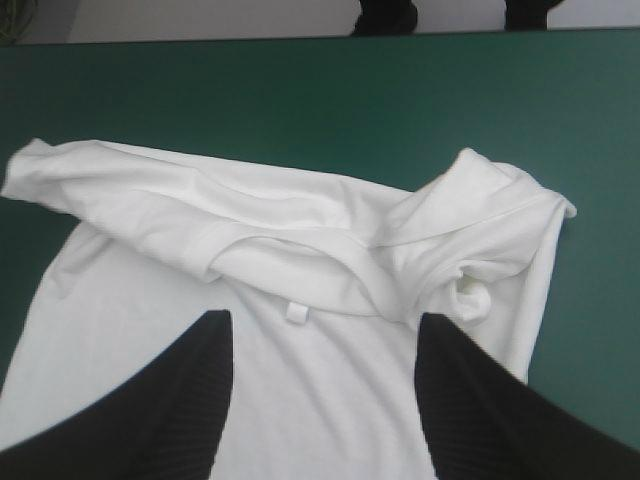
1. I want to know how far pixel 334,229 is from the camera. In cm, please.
38.8cm
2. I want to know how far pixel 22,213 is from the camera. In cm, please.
51.7cm
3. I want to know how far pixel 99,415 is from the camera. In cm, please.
7.5cm
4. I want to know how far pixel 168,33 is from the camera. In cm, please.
174.7cm
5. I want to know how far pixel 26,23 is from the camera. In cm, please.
207.4cm
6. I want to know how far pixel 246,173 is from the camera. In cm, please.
43.2cm
